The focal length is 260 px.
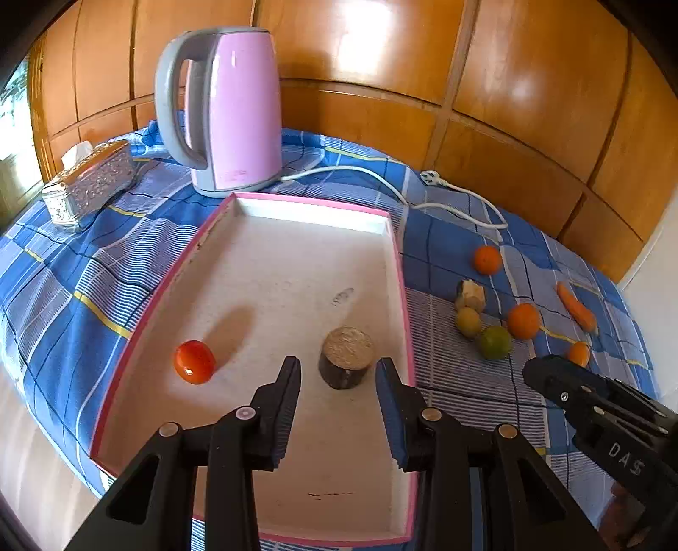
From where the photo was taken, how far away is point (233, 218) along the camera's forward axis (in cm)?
27.7

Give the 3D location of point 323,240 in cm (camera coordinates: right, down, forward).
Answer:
(-1.4, -5.9, 27.4)

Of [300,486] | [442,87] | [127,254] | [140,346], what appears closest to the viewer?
[300,486]

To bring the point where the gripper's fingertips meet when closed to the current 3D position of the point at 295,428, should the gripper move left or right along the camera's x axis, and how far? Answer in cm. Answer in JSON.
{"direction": "left", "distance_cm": 2.5}

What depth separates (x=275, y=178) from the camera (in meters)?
0.35

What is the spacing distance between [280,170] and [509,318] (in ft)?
1.21

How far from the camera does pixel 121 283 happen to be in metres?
0.20

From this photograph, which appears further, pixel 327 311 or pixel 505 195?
pixel 505 195

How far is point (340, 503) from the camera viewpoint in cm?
11.8

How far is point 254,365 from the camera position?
17.1 cm

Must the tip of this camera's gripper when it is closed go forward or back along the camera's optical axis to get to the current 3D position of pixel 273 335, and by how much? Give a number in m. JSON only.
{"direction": "forward", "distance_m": 0.060}

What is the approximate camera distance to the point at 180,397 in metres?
0.14

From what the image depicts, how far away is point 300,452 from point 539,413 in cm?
21.7

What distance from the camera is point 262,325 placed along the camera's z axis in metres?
0.19

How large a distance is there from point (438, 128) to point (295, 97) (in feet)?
0.91

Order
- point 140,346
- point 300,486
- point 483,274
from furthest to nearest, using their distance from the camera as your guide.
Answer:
point 483,274, point 140,346, point 300,486

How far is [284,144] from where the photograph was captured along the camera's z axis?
44.3cm

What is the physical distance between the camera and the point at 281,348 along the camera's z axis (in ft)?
0.60

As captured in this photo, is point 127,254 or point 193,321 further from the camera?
point 127,254

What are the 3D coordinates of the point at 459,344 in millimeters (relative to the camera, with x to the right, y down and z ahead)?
(113, 45, 216)

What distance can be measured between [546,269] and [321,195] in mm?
396

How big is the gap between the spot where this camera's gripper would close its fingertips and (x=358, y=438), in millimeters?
61

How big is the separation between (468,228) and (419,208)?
9.4 cm

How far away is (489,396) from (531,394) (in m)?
0.06

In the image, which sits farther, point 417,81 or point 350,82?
point 350,82

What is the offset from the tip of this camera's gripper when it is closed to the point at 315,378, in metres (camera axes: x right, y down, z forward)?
(-0.014, 0.022, 0.042)

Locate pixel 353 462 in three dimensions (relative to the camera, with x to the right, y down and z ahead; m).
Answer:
(0.010, 0.103, 0.137)
